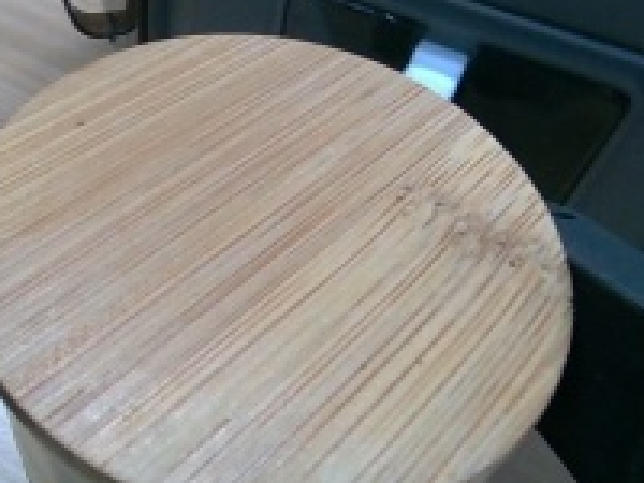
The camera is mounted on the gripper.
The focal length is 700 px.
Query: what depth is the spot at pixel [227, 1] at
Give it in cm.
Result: I'd estimate 18.8 cm.
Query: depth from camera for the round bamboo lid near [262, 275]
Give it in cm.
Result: It's roughly 6.3 cm from the lens.
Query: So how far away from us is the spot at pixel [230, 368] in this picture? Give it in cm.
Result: Approximately 5.7 cm.
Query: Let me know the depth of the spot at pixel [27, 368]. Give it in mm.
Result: 53 mm.
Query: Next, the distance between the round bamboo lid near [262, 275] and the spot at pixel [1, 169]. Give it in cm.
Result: About 2.8 cm apart.
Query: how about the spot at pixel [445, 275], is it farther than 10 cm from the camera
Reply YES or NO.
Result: NO
